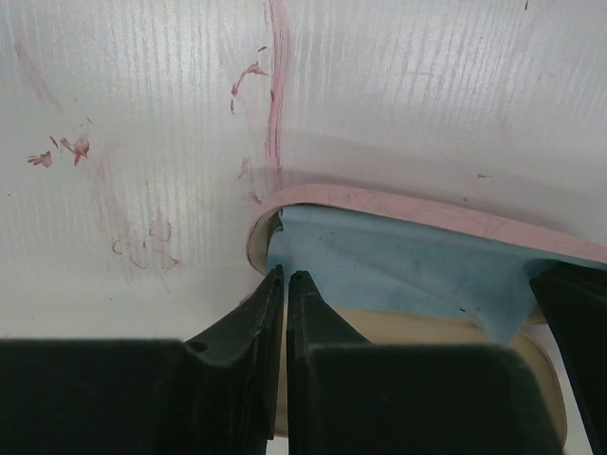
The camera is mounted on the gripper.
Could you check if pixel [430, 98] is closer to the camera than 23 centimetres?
Yes

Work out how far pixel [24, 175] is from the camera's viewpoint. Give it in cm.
Roughly 15.0 centimetres.

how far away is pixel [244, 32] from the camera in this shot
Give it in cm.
About 13.7 centimetres from the camera.

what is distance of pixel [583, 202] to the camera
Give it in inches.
6.8 inches.

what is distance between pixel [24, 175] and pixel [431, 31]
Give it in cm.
Roughly 17.2 centimetres in a straight line.

